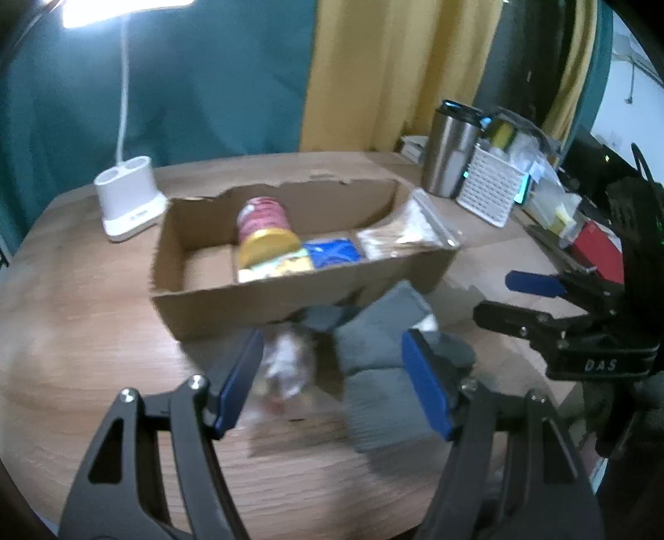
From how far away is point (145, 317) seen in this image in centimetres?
18.7

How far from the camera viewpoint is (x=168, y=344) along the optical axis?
17.6 centimetres

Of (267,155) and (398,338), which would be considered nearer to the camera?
(398,338)

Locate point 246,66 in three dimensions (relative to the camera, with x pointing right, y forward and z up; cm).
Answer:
(-14.3, 31.8, 34.8)

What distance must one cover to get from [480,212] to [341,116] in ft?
1.069

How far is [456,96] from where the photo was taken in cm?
46.4

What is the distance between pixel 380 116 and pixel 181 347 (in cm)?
55.0

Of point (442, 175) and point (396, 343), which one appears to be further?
point (442, 175)

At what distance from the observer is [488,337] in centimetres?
21.8

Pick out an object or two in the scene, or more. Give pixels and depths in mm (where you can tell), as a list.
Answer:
- white perforated basket [494,191]: 345 mm
- cardboard box [291,299]: 178 mm
- steel tumbler [450,156]: 361 mm
- yellow lid [266,234]: 199 mm
- blue packet [334,254]: 243 mm
- clear snack bag [286,366]

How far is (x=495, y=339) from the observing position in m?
0.217

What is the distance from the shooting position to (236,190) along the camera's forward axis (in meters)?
0.225

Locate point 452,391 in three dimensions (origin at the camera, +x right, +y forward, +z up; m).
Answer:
(0.040, 0.070, -0.040)

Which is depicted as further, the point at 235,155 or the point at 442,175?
the point at 235,155

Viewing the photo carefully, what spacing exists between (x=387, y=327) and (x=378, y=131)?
0.509 meters

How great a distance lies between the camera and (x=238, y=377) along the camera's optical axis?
3.19 inches

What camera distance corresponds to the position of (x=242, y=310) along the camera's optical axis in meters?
0.168

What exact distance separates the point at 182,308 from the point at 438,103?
653mm
